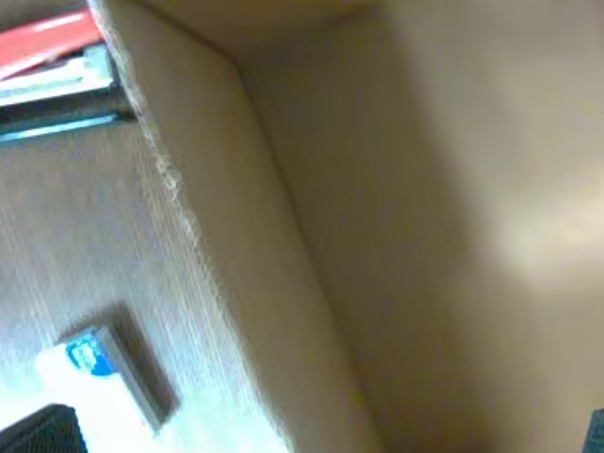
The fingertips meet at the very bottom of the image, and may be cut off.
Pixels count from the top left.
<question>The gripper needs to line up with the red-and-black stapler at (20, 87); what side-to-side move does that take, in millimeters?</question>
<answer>116 to the left</answer>
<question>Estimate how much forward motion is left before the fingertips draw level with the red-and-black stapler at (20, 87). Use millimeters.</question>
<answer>124</answer>
